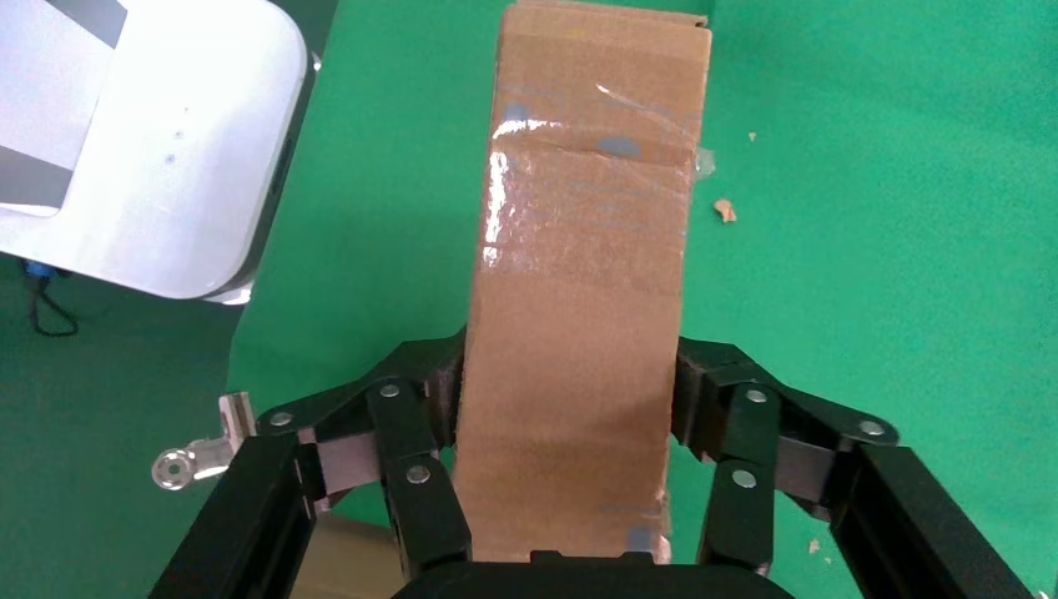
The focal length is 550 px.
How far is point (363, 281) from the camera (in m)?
0.39
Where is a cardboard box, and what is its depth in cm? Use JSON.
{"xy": [600, 65], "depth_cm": 12.5}
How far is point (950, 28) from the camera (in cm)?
38.4
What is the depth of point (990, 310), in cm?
36.8
